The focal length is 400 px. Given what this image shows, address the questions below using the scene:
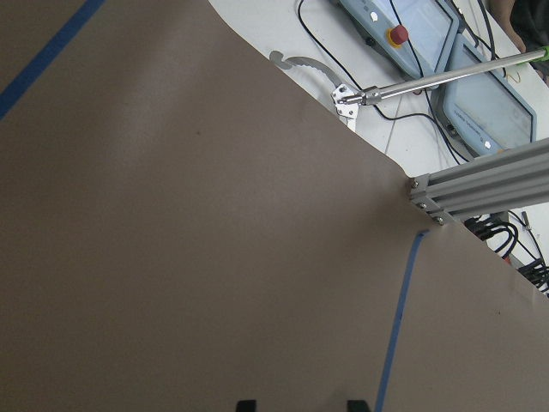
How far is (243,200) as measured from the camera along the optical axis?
347 mm

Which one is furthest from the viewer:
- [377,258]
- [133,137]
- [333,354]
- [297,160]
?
[377,258]

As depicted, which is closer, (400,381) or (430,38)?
(400,381)

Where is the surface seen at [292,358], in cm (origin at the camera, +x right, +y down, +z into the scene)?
(1.5, 12.8, 34.0)

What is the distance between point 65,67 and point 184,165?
10.9cm

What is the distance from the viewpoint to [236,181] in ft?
1.14

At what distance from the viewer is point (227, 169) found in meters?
0.34

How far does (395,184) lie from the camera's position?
46.2cm

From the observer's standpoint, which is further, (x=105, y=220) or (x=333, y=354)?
(x=333, y=354)

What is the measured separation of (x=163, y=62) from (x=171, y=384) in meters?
0.25

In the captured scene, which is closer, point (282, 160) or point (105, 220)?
point (105, 220)

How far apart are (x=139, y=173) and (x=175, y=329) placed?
11.8cm

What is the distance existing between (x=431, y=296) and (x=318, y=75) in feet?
1.11

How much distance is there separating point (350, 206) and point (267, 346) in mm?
168

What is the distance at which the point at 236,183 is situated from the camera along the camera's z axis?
346 mm

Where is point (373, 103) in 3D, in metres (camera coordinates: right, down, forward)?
(0.147, -0.157, 0.596)

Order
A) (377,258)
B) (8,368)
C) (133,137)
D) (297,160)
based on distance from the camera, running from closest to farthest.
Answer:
(8,368) < (133,137) < (297,160) < (377,258)

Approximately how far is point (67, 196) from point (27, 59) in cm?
9.9

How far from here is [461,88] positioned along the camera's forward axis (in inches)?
29.28

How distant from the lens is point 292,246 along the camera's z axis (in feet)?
1.20

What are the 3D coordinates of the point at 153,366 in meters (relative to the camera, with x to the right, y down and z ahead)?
(-0.084, 0.110, 0.277)

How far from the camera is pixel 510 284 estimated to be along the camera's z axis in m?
0.56

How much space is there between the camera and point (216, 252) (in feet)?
1.06
